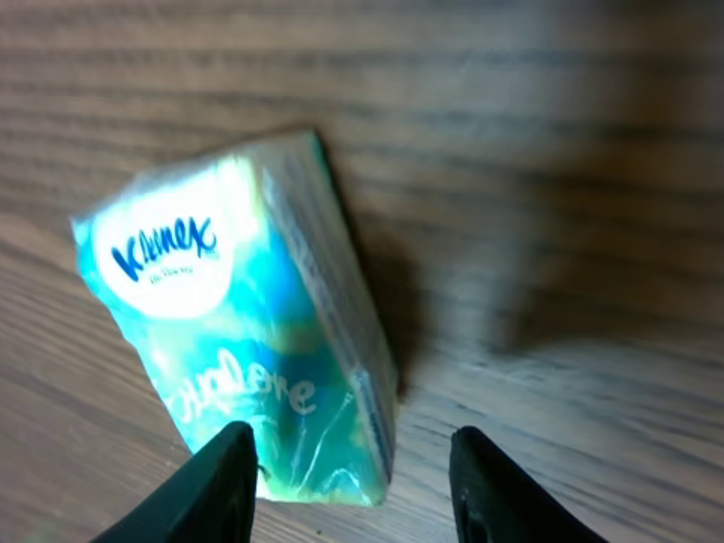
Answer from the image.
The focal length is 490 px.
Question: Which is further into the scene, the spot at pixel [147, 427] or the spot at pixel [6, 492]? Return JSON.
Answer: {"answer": "spot at pixel [6, 492]"}

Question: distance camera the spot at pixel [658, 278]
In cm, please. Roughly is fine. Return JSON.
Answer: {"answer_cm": 9}

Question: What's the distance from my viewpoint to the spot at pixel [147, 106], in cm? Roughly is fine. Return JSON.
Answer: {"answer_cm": 11}

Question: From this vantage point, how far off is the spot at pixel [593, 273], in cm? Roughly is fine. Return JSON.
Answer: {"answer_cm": 9}

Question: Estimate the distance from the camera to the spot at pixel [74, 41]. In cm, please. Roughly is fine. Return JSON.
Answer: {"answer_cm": 11}

